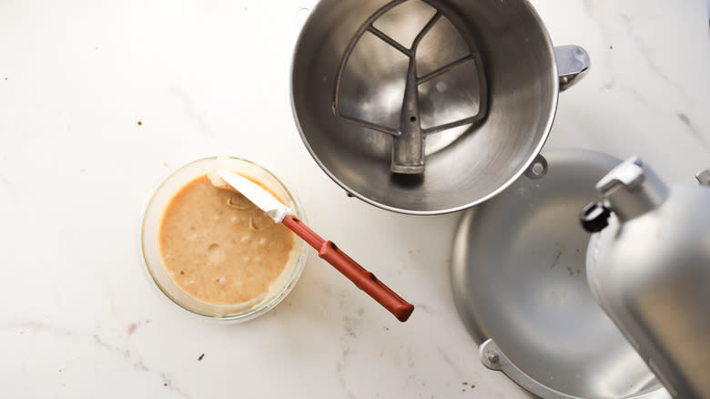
- What depth does the camera see the caramel colored mixture at (222, 244) at?
[1] 39.1 centimeters
[2] 54.8 centimeters
[3] 76.8 centimeters
- 2
- What depth does the camera see the mixing bowl handle at (571, 64) at?
[1] 49.5 centimeters
[2] 24.4 centimeters
[3] 70.4 centimeters
[4] 34.8 centimeters
- 1
- What depth does the camera see the offset spatula at (320, 245) at?
[1] 51.4 centimeters
[2] 6.6 centimeters
[3] 25.9 centimeters
[4] 13.1 centimeters
- 1
- What depth does the camera see the spot at pixel (434, 254) at?
[1] 57.7 centimeters
[2] 40.4 centimeters
- 1
- What depth does the camera see the spot at pixel (419, 97) at?
[1] 57.0 centimeters
[2] 38.5 centimeters
[3] 26.0 centimeters
[4] 84.2 centimeters
- 1
- What depth does the camera see the spot at pixel (414, 253) at?
[1] 40.5 centimeters
[2] 57.6 centimeters
- 2
- i need the depth for the spot at pixel (230, 314)
[1] 54.0 centimeters
[2] 393.4 centimeters
[3] 202.9 centimeters
[4] 104.6 centimeters
- 1
- Distance of the mixing bowl handle at (571, 64) relative to the offset spatula at (320, 245)?
[1] 25.0 centimeters
[2] 11.4 centimeters
- 1
